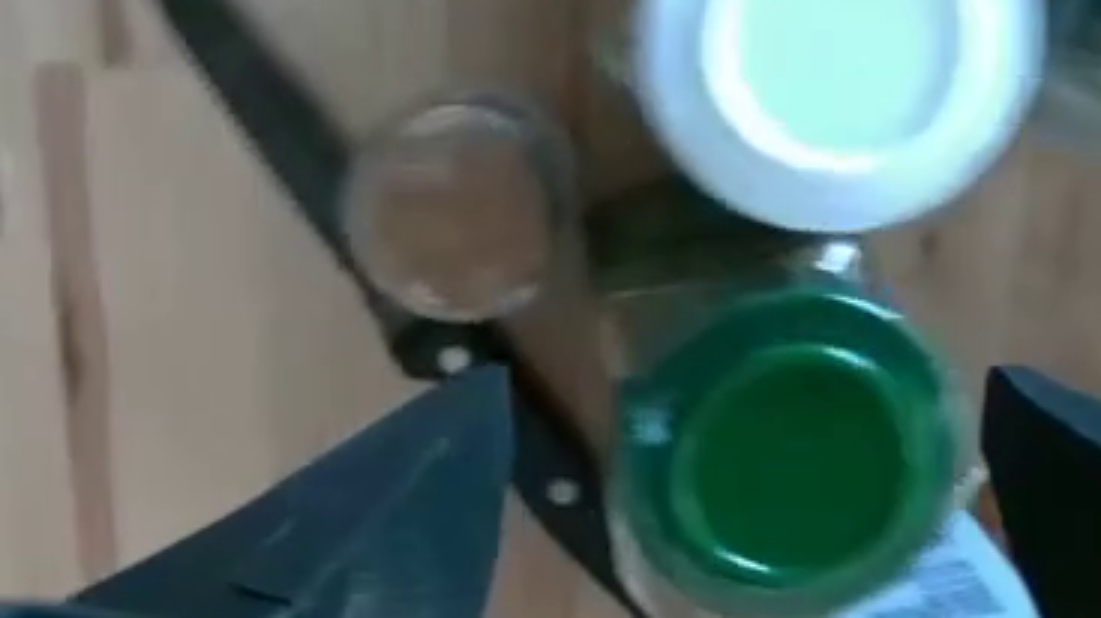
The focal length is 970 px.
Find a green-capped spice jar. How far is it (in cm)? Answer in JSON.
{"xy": [784, 397], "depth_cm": 11.6}
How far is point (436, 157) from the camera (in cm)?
15.5
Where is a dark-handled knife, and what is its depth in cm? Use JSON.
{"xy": [277, 112], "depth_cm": 20.3}
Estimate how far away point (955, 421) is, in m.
0.120
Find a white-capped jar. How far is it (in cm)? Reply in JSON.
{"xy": [838, 4], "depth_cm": 10.6}
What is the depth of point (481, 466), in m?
0.093
